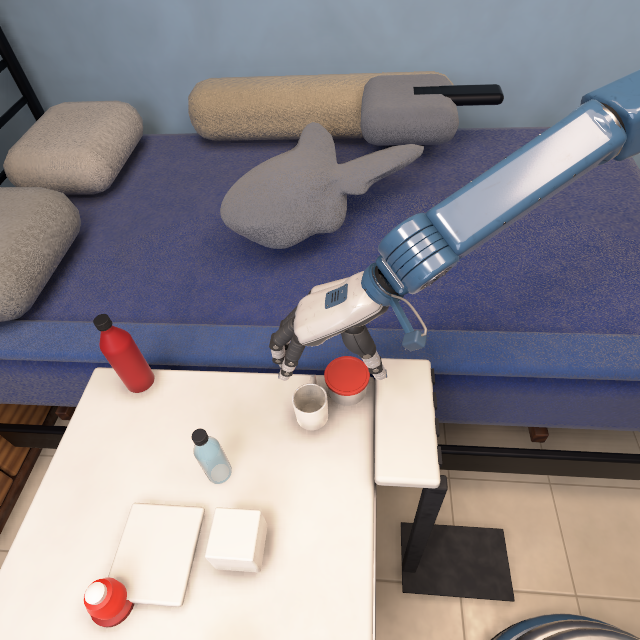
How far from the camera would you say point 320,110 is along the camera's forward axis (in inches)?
69.36

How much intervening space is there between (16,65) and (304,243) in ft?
4.985

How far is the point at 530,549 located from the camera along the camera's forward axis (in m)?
1.448

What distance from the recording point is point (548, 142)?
0.589 m

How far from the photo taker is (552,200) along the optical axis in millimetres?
1561

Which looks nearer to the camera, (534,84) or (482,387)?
(482,387)

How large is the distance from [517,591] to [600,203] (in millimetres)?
1235

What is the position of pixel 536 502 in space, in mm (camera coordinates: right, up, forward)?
(709, -597, 1536)

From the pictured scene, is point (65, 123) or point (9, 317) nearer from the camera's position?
point (9, 317)

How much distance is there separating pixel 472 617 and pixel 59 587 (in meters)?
1.106

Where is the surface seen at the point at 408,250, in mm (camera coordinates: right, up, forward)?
(110, 86, 584)

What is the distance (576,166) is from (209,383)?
0.810 metres

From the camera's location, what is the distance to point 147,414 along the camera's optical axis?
1014mm

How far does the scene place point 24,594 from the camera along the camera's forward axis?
2.626 feet

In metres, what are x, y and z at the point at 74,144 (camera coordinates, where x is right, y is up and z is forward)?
(-0.861, 0.615, 1.646)

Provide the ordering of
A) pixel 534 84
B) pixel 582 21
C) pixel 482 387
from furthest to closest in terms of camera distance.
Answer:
pixel 534 84 → pixel 582 21 → pixel 482 387

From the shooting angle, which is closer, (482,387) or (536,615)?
(482,387)

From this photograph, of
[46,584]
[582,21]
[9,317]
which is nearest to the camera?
[46,584]

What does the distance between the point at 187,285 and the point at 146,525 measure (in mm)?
740

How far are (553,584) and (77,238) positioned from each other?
1854 mm

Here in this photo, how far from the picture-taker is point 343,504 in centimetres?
86.4

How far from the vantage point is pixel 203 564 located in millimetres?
813

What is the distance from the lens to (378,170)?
1374 millimetres
